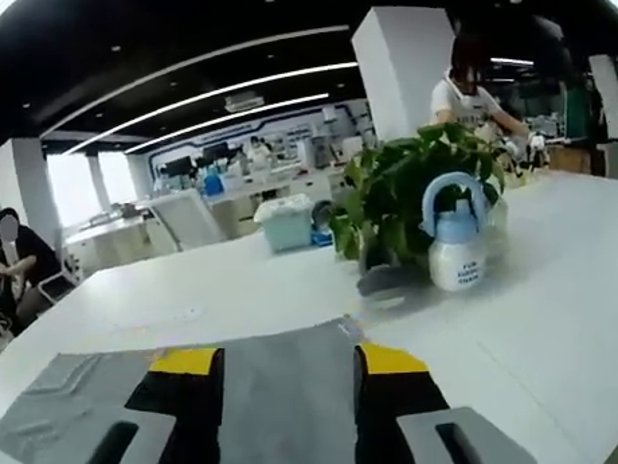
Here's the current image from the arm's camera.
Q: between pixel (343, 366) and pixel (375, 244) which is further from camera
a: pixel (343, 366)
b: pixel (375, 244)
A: b: pixel (375, 244)
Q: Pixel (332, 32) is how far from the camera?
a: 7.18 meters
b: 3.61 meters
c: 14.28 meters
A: b: 3.61 meters
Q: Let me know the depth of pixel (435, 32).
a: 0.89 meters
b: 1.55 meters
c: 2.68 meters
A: c: 2.68 meters
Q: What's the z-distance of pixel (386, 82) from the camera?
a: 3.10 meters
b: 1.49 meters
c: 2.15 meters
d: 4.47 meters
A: a: 3.10 meters
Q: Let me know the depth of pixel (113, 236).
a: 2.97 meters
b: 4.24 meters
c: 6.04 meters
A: a: 2.97 meters
